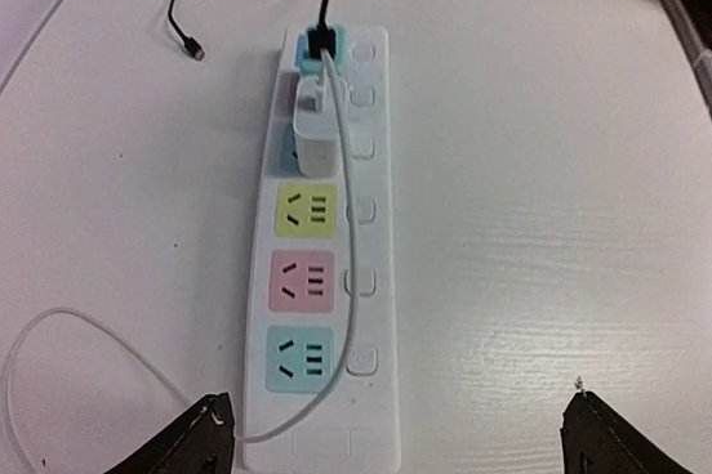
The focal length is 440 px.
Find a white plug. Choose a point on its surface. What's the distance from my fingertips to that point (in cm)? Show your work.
Where the fingertips would meet: at (397, 425), depth: about 9.3 cm
White plug: at (315, 119), depth: about 22.1 cm
Forward = object depth - fingertip depth = 22.1 - 9.3 = 12.8 cm
Right of the fingertips: about -4.2 cm
Down from the fingertips: about -9.4 cm
Total distance = sqrt(forward^2 + right^2 + down^2) = sqrt(12.8^2 + (-4.2)^2 + (-9.4)^2) = 16.4 cm
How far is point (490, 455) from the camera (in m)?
0.218
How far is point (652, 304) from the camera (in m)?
0.269
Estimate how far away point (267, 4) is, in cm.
36.2
